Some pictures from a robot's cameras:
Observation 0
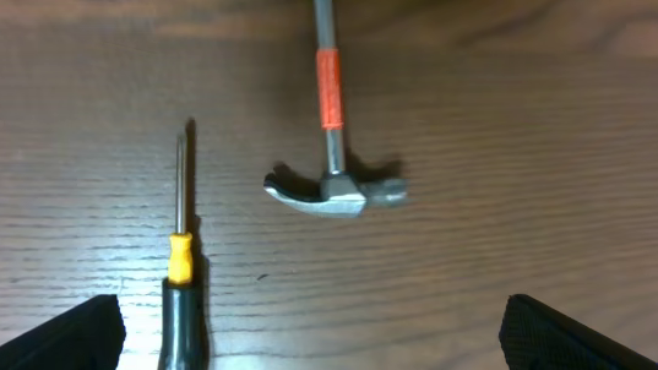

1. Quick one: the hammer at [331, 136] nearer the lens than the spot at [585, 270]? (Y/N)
Y
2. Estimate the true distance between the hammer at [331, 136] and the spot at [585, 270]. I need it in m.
0.164 metres
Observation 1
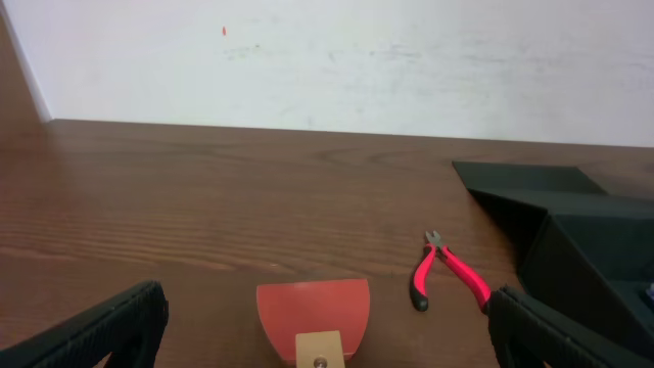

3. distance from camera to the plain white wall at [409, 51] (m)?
0.529 metres
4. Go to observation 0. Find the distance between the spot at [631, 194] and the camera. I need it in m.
0.223 metres
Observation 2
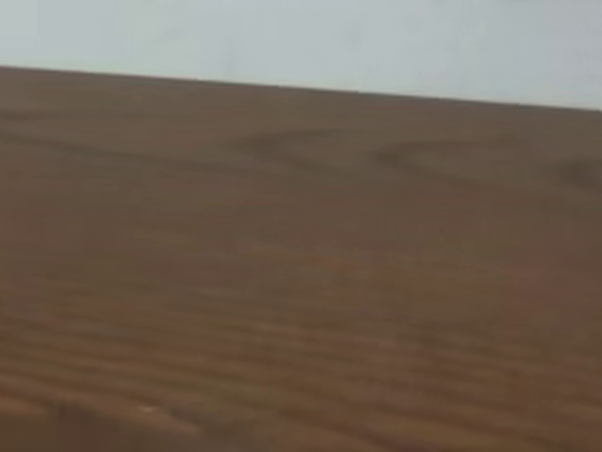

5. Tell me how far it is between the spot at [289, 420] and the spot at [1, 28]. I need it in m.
0.419 metres
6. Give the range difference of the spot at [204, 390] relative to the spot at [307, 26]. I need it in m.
-0.257 metres
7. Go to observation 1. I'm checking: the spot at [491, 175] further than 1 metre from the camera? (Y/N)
N
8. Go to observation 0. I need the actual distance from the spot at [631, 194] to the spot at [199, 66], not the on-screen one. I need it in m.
0.236 metres
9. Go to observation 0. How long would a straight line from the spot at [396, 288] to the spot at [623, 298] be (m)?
0.134 metres
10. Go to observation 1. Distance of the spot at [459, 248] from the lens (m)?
0.357 metres
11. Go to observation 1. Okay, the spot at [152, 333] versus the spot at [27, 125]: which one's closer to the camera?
the spot at [152, 333]
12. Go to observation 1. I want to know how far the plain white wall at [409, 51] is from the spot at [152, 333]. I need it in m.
0.537 metres
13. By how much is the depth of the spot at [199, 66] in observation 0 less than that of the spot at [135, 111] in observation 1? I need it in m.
0.437 metres
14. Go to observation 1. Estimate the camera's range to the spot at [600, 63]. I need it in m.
0.520 metres
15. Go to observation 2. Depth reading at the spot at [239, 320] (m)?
0.385 metres
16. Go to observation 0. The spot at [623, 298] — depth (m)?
0.235 metres
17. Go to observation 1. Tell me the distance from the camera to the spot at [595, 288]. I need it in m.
0.227 metres
